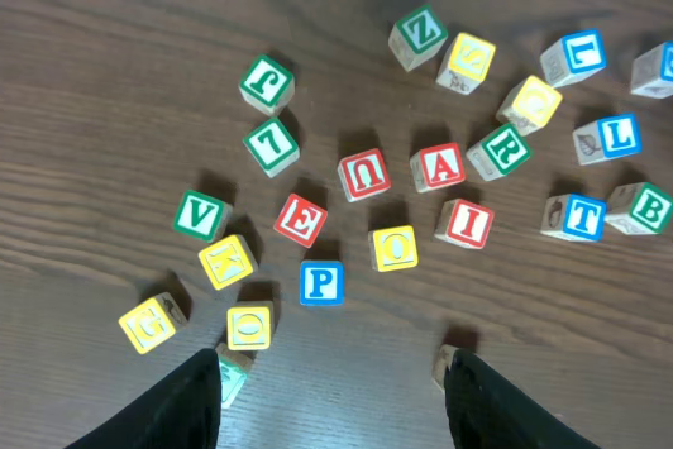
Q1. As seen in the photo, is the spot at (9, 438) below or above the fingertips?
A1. Below

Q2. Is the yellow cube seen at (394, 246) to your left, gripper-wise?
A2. No

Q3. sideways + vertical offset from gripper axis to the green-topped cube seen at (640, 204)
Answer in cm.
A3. right 23.4; down 4.7

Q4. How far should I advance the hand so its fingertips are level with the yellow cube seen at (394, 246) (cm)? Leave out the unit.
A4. 19.0

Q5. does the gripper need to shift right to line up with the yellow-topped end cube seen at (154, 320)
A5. No

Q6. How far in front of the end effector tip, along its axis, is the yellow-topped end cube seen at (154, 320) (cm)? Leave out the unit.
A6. 15.8

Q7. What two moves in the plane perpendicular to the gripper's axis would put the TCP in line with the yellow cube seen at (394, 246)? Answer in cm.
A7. right 4.6; down 7.0

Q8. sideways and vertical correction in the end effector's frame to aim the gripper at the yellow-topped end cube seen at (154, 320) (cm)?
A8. left 12.2; down 11.2

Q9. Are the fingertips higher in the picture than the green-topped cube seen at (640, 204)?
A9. No

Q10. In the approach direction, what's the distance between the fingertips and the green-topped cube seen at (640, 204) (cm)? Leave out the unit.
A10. 21.3

